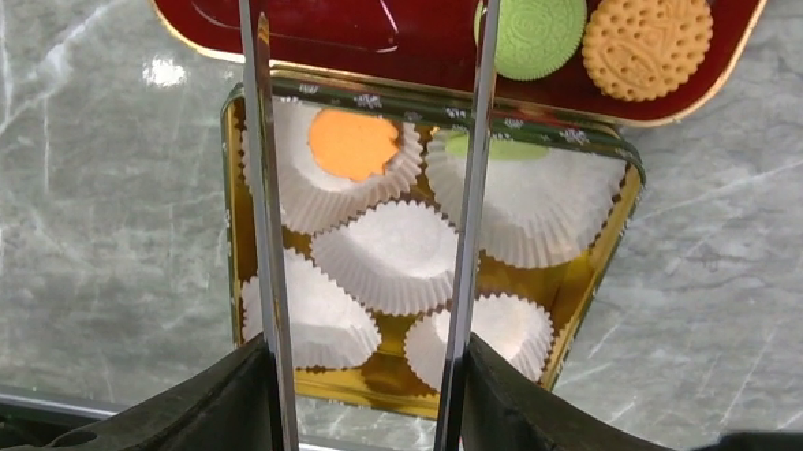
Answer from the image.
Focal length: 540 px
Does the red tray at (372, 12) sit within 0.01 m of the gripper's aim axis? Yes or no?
no
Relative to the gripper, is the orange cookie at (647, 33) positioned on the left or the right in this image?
right
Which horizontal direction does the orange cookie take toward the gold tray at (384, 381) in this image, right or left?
left
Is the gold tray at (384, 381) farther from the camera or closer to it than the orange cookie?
farther
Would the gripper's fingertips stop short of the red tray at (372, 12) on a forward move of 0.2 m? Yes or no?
no
